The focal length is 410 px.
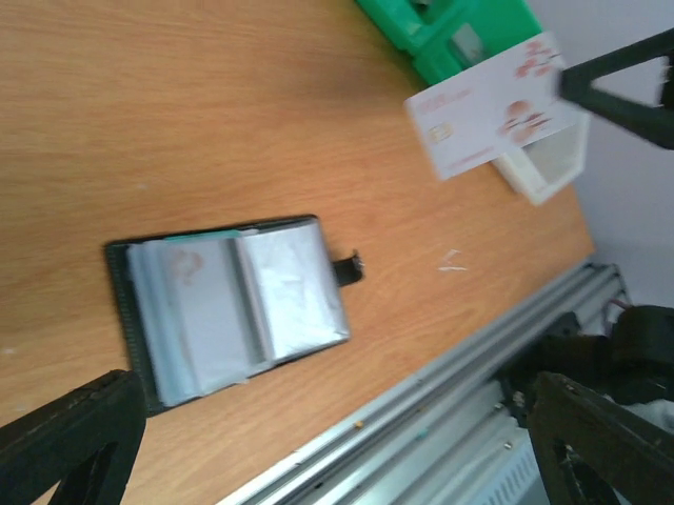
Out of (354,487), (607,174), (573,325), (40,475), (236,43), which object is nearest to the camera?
(40,475)

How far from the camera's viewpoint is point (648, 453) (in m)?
0.06

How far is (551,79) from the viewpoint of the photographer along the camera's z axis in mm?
227

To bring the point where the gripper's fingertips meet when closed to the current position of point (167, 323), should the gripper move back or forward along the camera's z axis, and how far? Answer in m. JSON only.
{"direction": "forward", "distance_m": 0.144}

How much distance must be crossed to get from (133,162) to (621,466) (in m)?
0.28

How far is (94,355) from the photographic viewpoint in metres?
0.23

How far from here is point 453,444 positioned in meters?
0.37

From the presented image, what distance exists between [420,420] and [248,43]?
0.35 meters

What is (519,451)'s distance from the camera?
0.42m

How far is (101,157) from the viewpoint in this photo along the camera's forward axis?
249mm

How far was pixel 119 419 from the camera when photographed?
8.4cm

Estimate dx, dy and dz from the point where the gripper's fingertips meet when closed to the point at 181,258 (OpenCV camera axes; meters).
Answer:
(-0.093, -0.028, 0.155)

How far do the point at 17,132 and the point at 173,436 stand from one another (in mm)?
193

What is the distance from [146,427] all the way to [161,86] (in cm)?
21.9

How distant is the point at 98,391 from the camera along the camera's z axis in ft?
0.26

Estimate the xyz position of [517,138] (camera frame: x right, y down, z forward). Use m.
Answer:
(0.106, -0.064, 0.235)

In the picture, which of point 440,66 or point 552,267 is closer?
point 440,66

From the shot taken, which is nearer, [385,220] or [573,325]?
[385,220]

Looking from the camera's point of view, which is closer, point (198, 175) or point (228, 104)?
point (198, 175)

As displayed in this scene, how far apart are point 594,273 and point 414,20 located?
0.49 meters

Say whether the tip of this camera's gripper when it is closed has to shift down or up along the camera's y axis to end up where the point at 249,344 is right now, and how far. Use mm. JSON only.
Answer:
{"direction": "down", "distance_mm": 28}

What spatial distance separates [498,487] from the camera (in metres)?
0.39

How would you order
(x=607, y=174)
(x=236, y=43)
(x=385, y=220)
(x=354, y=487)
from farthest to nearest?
(x=607, y=174) → (x=385, y=220) → (x=236, y=43) → (x=354, y=487)

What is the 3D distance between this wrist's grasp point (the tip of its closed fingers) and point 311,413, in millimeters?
219

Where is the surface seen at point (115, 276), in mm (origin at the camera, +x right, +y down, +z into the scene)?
(-126, 15, 236)

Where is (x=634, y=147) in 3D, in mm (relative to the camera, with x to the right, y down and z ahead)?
(459, -155, 623)

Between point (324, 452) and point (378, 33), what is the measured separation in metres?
0.41
